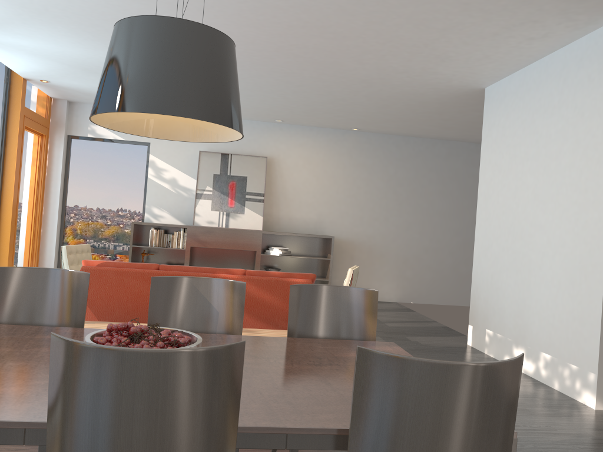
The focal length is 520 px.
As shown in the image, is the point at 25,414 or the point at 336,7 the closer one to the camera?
the point at 25,414

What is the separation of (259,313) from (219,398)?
11.4 ft

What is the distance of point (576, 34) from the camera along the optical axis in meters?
4.60

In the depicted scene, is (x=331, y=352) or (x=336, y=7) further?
(x=336, y=7)

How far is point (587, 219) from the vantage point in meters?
4.39

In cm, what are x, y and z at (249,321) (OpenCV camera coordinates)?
(-47, 91, 471)

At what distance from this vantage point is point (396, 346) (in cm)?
259

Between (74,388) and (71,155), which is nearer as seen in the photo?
(74,388)

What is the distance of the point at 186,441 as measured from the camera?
1.24 metres

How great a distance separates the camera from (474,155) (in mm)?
10077

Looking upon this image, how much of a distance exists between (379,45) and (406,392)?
4516 millimetres

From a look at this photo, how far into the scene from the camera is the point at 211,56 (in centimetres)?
182

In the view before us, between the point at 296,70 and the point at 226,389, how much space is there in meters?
5.47

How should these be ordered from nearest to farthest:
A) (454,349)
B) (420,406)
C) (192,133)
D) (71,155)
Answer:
(420,406), (192,133), (454,349), (71,155)

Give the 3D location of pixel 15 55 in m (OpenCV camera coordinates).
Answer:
(-3.57, -2.07, 6.52)

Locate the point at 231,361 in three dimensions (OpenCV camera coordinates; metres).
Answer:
(-0.17, 0.35, 1.29)

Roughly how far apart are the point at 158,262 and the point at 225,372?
817 centimetres

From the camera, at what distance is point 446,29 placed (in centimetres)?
471

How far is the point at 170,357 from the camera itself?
1188 millimetres

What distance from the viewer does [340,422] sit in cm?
151

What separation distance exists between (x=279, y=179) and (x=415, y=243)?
112 inches

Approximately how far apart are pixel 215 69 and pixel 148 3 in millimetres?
3299

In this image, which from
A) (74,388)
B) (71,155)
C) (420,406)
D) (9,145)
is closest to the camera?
(74,388)
